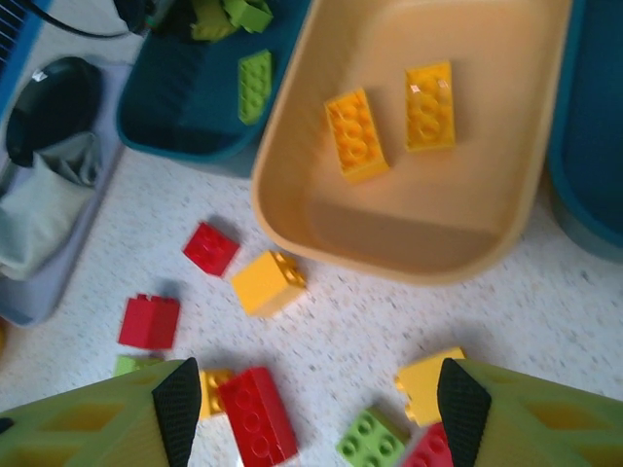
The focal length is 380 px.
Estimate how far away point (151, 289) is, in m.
0.350
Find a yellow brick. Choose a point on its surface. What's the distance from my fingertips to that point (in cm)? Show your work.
Where the fingertips would meet: at (318, 378), depth: about 9.3 cm
Yellow brick: at (271, 281), depth: about 26.6 cm
Ahead = object depth - fingertip depth = 26.6 - 9.3 = 17.3 cm
Right of the fingertips: about -3.1 cm
Down from the fingertips: about -0.4 cm
Total distance = sqrt(ahead^2 + right^2 + down^2) = sqrt(17.3^2 + (-3.1)^2 + (-0.4)^2) = 17.6 cm
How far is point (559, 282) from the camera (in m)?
0.225
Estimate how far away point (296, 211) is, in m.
0.287
